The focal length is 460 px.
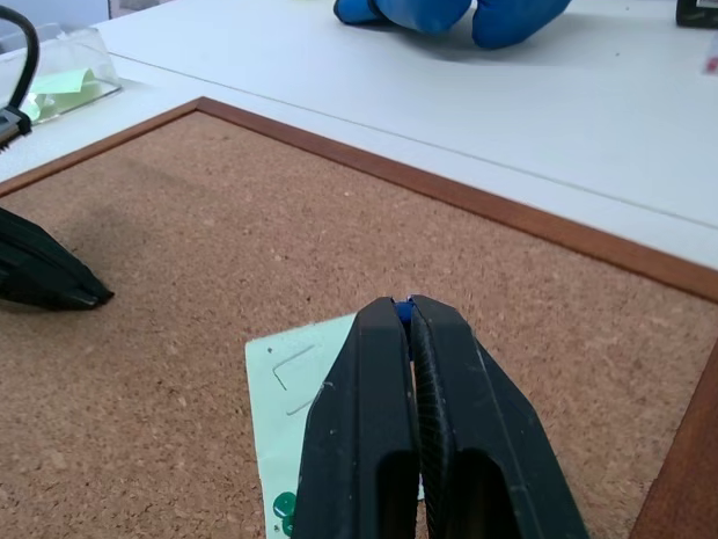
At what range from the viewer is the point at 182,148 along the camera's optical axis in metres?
0.309

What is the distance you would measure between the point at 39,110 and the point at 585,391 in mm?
469

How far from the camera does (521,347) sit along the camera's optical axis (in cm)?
16.1

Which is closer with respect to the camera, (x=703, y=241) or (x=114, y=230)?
(x=703, y=241)

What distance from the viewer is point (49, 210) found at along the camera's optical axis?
0.875 feet

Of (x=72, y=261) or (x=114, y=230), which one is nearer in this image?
(x=72, y=261)

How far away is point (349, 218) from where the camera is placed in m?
0.229

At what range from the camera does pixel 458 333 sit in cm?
7.8

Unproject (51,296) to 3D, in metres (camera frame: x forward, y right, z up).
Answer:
(0.190, -0.129, -0.011)

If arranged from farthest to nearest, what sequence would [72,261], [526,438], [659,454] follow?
[72,261], [659,454], [526,438]

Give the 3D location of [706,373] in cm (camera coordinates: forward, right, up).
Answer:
(14.6, 11.1, -3.3)

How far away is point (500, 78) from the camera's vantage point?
14.31 inches

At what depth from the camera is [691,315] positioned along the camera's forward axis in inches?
6.44

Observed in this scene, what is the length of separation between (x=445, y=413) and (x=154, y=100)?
43.3cm

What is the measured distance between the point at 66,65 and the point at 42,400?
1.239ft

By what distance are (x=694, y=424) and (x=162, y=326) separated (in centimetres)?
18.8

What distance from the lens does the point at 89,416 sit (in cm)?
15.8

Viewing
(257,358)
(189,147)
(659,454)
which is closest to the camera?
(659,454)

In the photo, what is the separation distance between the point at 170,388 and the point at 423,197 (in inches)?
5.81

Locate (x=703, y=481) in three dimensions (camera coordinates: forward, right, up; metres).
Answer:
(0.122, 0.092, -0.057)

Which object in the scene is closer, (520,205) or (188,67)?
(520,205)

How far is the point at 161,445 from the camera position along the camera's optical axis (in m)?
0.147

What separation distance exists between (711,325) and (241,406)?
0.165 m
